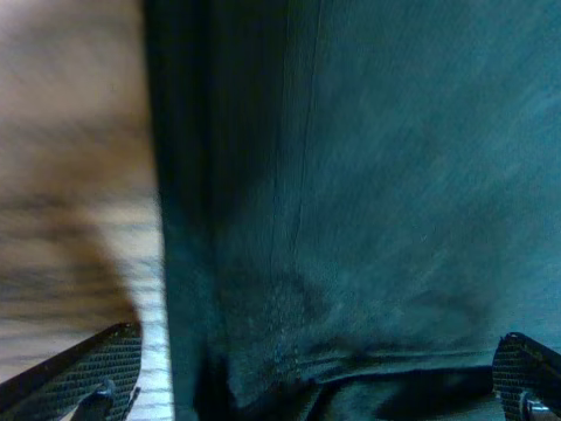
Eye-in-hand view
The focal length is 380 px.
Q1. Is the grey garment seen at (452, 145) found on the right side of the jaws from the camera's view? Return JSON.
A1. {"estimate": true}

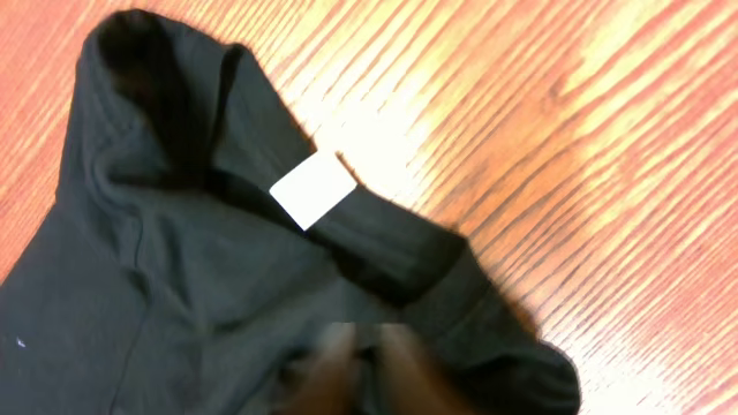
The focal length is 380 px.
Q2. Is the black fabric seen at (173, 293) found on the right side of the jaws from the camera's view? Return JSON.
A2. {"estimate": false}

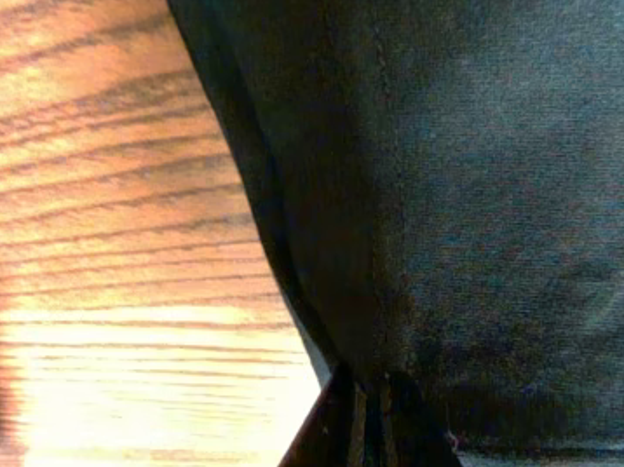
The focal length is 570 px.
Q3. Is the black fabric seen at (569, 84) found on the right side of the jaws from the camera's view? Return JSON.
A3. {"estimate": true}

